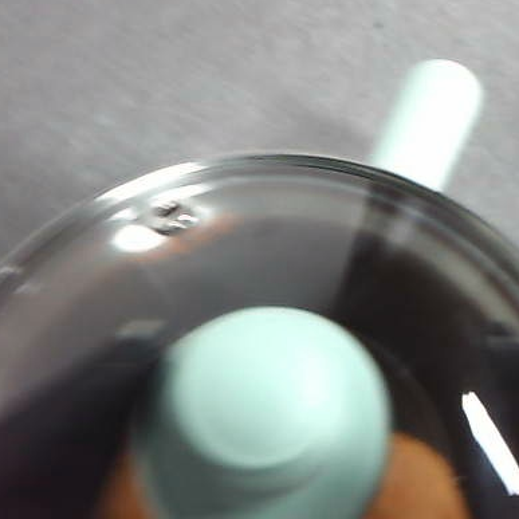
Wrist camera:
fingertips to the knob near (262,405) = 23 millimeters
